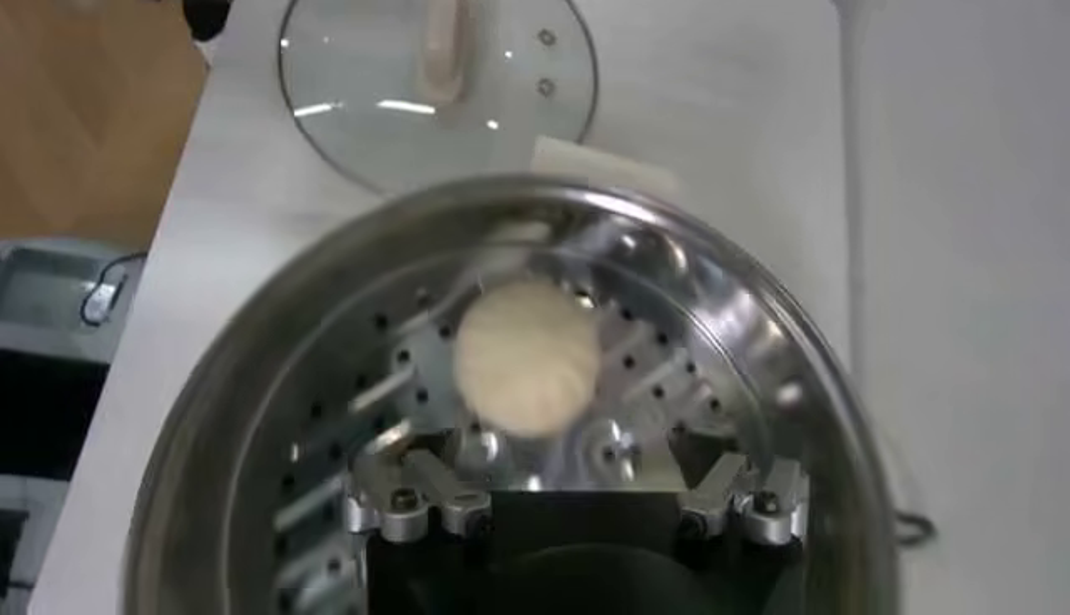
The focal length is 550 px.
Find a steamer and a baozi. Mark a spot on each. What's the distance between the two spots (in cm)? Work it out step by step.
Steamer: at (805, 401), depth ≈ 25.0 cm
Baozi: at (524, 355), depth ≈ 25.3 cm
Gap in the image plane ≈ 13.1 cm
Depth gap = 25.3 − 25.0 = 0.3 cm
Straight-line distance = √(gap in the image plane² + depth gap²) = √(13.1² + 0.3²) = 13.1 cm
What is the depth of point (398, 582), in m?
0.130
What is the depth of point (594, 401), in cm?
29.3
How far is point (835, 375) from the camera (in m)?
0.242
